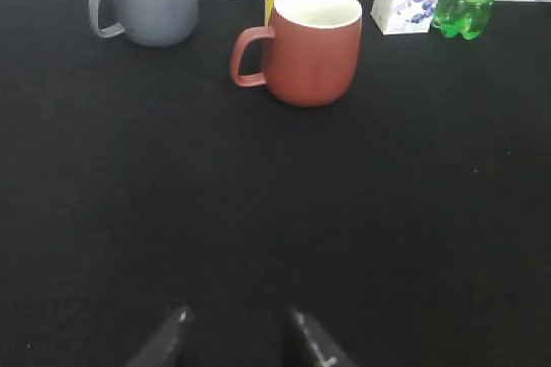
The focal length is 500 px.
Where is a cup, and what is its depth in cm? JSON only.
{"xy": [311, 35], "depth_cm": 41.9}
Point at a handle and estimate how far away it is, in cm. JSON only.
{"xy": [262, 31], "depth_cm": 43.7}
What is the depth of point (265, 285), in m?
0.335
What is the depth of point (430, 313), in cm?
32.5
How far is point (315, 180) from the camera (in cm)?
40.6
